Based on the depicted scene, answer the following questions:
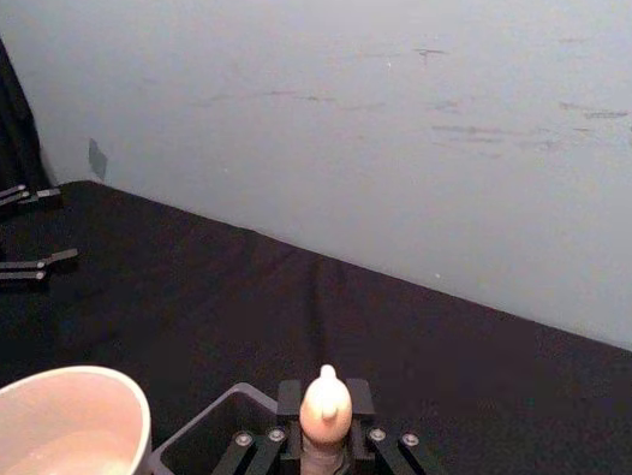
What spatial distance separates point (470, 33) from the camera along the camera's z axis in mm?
351

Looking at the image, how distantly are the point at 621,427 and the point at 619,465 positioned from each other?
0.03m

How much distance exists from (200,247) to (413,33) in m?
0.34

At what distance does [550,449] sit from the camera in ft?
0.99

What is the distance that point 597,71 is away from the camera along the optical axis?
314mm

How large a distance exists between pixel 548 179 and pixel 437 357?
16.2 centimetres

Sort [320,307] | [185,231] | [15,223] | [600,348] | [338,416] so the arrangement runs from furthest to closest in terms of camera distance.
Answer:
[15,223], [185,231], [320,307], [600,348], [338,416]

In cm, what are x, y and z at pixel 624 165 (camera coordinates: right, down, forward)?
(21.0, -4.9, 32.8)

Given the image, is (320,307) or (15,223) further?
(15,223)

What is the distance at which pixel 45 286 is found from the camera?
34.2cm

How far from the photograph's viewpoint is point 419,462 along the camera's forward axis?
0.12 meters

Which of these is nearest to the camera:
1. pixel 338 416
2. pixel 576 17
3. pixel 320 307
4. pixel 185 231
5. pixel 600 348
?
pixel 338 416

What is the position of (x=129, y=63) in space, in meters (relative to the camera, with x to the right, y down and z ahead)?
(-0.247, -0.231, 0.619)

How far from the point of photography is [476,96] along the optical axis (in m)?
0.37

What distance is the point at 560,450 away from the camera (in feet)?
0.99

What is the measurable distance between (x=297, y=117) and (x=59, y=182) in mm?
659

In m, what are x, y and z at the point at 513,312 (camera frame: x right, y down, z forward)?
(0.178, 0.067, 0.429)

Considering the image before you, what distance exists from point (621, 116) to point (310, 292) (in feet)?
0.96

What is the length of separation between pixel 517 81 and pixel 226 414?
300mm

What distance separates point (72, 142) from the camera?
0.82 metres

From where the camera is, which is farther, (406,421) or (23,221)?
(23,221)

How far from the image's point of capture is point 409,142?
42.0 cm

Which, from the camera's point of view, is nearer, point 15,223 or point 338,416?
point 338,416
